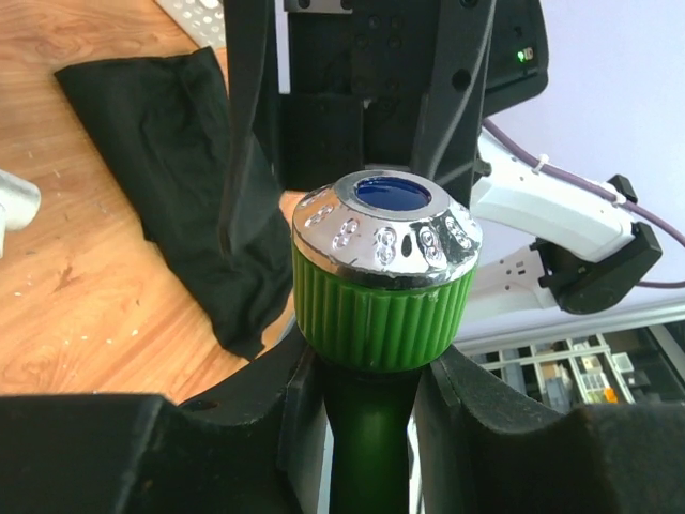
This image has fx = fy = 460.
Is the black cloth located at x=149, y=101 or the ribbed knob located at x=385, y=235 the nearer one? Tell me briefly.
The ribbed knob.
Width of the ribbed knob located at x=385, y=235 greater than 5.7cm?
no
